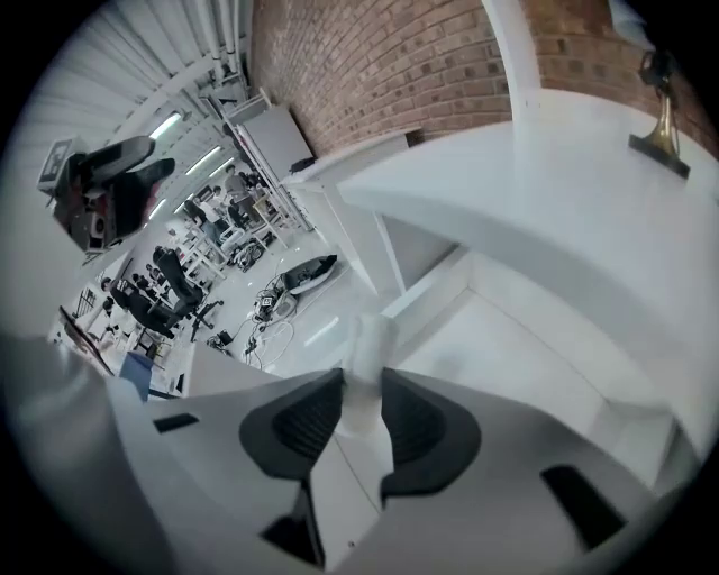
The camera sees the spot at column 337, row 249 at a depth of one hundred fifty-eight centimetres.
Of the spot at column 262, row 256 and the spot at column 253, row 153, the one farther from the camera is the spot at column 262, row 256.
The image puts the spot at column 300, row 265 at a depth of one hundred forty-two centimetres.
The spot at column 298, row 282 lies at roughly one hundred thirty-seven centimetres from the camera.
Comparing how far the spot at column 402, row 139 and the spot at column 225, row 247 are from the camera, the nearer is the spot at column 402, row 139.
